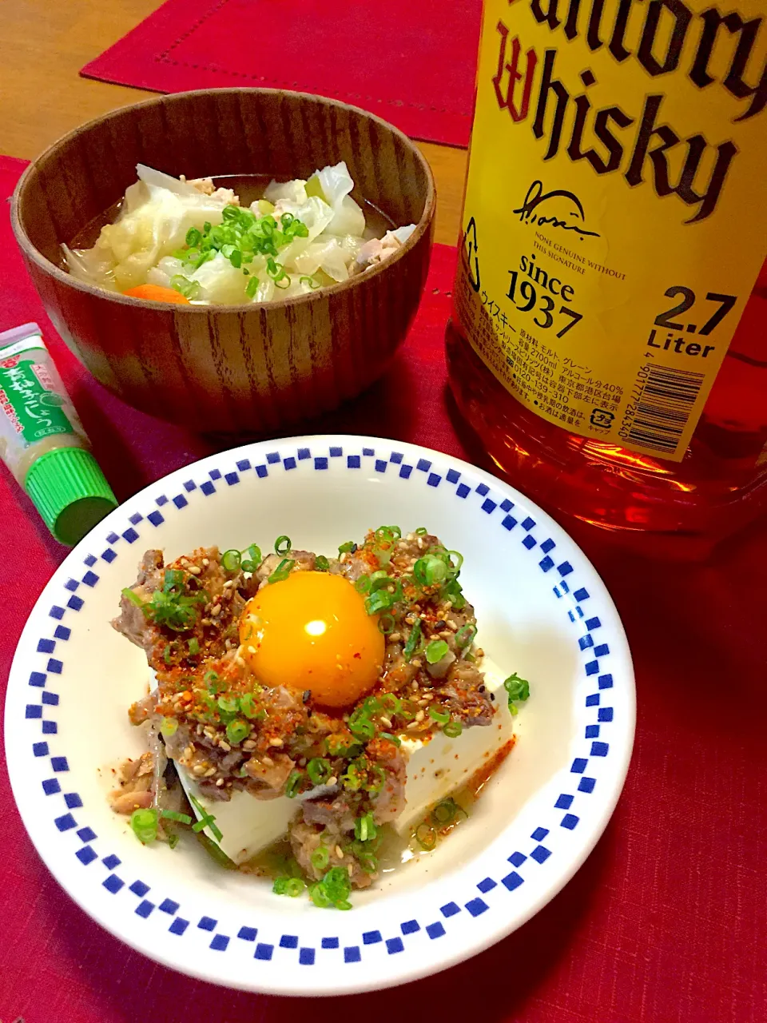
Input: How far is the chilled tofu block at 422,782 located from the bowl rim at 207,310, in millimetres?
Output: Roughly 131 mm
Input: What's the length of the vector from the bottle cap at 69,492 to the carrot slice at 157,294, in millimetres?
Output: Roughly 66 mm
Input: Depth to the carrot slice at 157,294, please. Give it in millimetres.
Output: Roughly 327 mm
Input: Please tell me the depth of the bottle cap at 69,492 as seen from the camera. Give it in millimetres.
Output: Roughly 309 mm
Input: What depth would a depth sensor at the camera report for the bowl rim at 207,310, in millimetres?
Output: Roughly 283 mm
Input: What's the camera's distance to the chilled tofu block at 422,782, in millimetres?
Output: Roughly 264 mm
Input: What's the depth to the point at 3,405, in millimetres?
Output: Roughly 327 mm
Input: Next, the distance between the point at 426,858 and the point at 3,405. Give it in millimetres.
Output: Roughly 181 mm
